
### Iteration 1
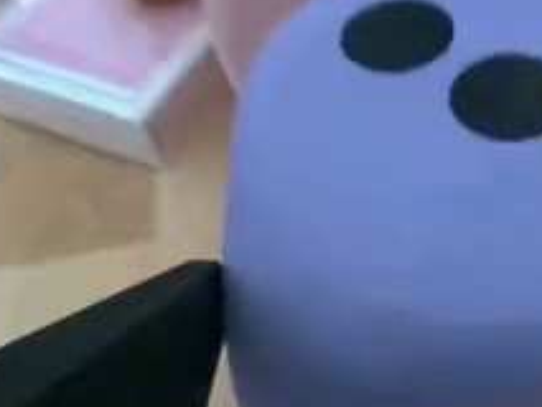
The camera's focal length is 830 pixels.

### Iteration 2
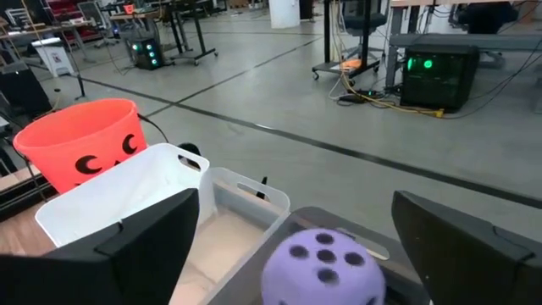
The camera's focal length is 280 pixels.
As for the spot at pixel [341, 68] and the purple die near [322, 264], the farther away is the spot at pixel [341, 68].
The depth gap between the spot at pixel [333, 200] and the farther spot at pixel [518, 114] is 565 millimeters.
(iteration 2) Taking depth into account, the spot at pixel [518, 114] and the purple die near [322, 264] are 2768 millimeters apart.
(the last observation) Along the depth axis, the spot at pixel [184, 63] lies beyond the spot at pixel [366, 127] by 2331 millimeters.
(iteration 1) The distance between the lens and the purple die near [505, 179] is 94 millimeters.
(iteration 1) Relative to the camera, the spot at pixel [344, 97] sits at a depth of 105 millimeters.
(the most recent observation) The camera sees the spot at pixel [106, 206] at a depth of 403 millimeters.
